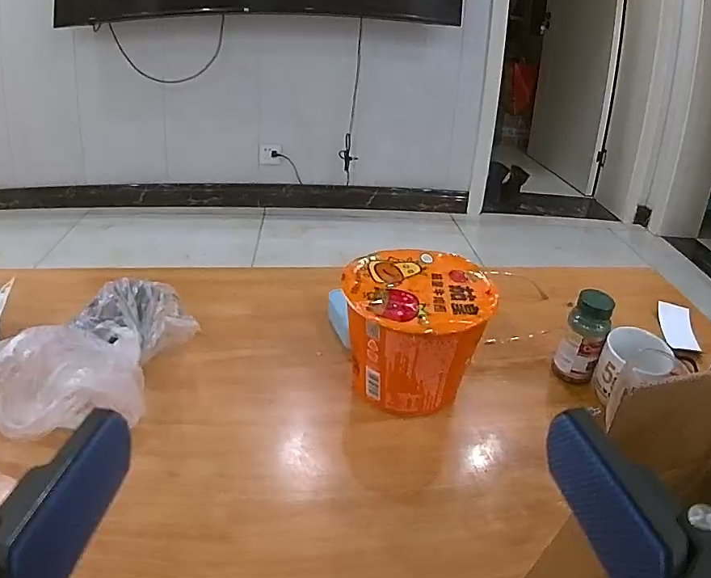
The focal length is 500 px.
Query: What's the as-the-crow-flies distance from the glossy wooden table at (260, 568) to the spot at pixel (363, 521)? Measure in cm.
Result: about 8.4 cm
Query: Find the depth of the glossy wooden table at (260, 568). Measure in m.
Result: about 0.297 m
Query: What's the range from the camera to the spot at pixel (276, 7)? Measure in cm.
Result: about 157.2 cm
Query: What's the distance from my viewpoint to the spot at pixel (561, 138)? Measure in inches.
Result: about 109.2 in
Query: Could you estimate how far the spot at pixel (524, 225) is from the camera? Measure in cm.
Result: about 214.5 cm
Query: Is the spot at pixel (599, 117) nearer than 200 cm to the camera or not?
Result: no
